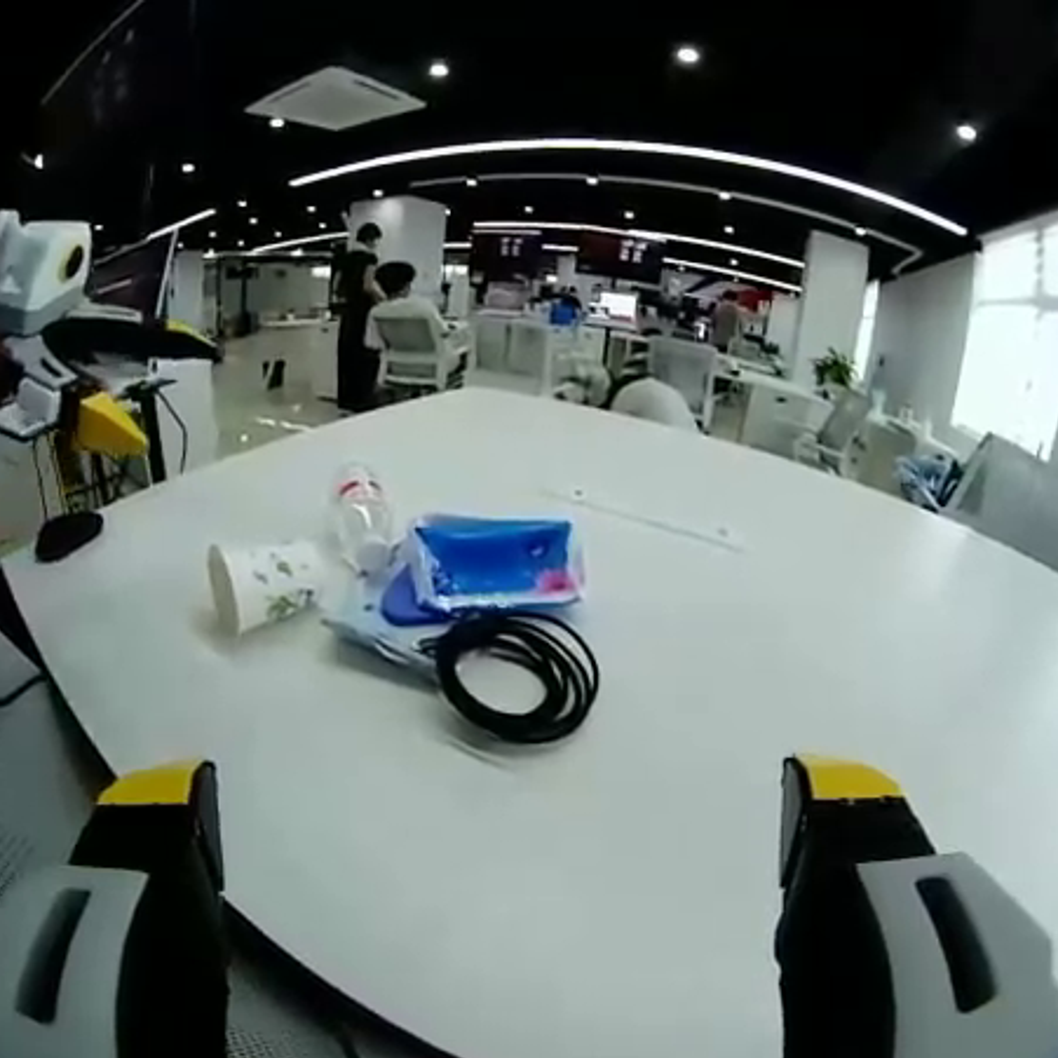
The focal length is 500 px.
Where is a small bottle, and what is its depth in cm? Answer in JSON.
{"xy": [360, 510], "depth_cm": 44.5}
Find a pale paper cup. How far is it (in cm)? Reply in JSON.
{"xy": [266, 585], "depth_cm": 33.6}
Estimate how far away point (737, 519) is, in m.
0.639
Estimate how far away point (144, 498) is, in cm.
55.1
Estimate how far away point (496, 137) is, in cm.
324.8
